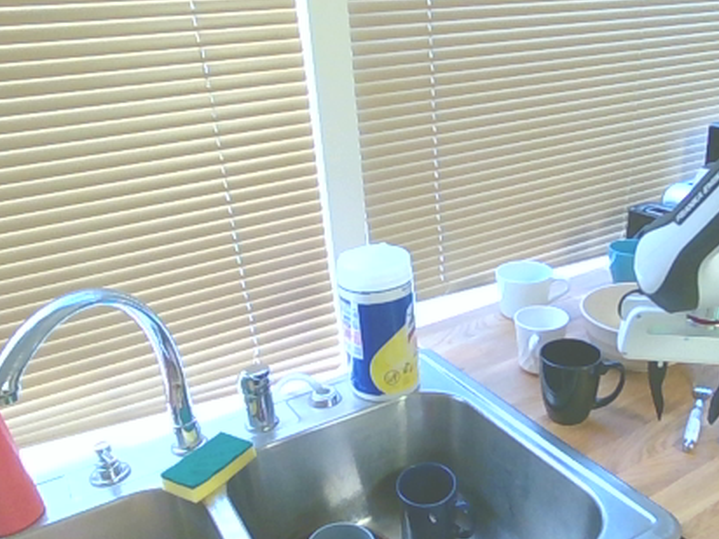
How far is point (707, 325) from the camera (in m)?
0.823
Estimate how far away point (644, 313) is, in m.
0.843
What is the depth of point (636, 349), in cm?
86.7
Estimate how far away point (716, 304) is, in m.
0.695
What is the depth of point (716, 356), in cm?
85.3
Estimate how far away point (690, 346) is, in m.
0.853
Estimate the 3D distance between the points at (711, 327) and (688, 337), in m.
0.034
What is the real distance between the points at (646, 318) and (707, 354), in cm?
9.1
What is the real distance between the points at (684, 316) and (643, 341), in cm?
5.8
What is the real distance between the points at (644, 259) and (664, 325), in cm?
18.1
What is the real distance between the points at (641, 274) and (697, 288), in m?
0.057
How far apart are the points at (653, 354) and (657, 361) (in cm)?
1.8
